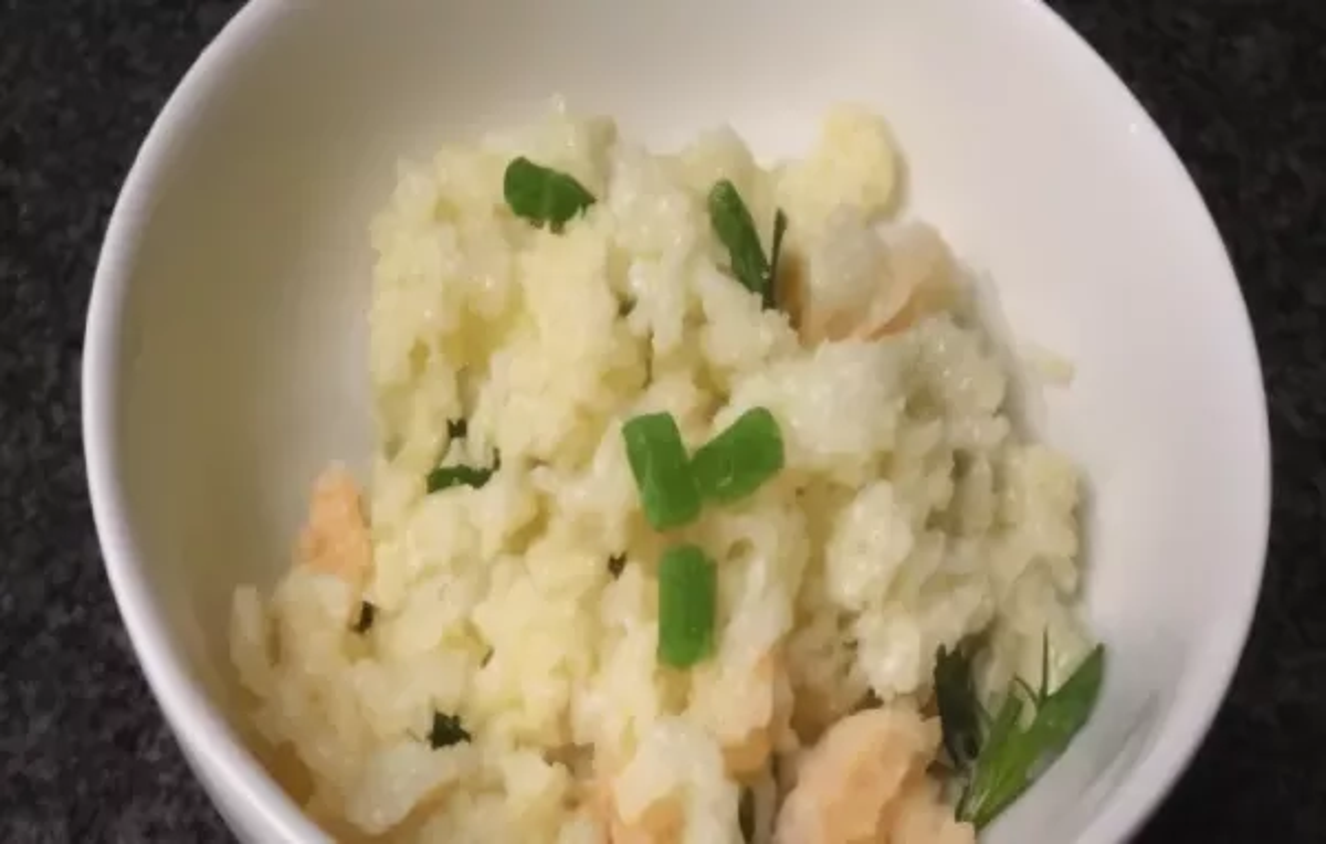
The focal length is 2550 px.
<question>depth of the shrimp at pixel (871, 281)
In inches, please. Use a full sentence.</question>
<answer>The shrimp at pixel (871, 281) lies at roughly 12.0 in from the camera.</answer>
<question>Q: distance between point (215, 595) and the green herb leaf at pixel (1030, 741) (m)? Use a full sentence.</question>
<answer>Between point (215, 595) and the green herb leaf at pixel (1030, 741), the distance is 0.093 m.</answer>
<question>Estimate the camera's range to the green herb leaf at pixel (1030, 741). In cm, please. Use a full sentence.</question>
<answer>The distance from the camera to the green herb leaf at pixel (1030, 741) is 27.9 cm.</answer>
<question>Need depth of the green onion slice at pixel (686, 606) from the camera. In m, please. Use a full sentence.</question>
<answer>The green onion slice at pixel (686, 606) lies at roughly 0.273 m from the camera.</answer>
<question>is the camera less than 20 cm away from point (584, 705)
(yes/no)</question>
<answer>No.</answer>
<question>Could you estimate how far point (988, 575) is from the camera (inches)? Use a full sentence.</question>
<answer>The range from the camera to point (988, 575) is 11.4 in.</answer>
